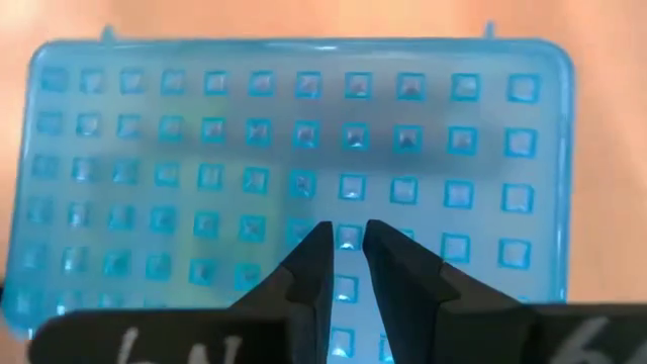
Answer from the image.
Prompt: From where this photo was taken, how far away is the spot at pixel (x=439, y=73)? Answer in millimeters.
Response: 122 mm

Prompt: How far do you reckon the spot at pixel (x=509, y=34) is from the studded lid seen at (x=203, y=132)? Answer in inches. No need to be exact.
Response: 6 in

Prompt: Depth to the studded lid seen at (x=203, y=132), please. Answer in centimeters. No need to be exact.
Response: 13 cm

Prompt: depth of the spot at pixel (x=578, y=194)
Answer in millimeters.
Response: 145 mm

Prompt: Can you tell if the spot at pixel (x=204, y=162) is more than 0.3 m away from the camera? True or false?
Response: false

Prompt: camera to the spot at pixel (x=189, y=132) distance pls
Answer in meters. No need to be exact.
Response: 0.13 m

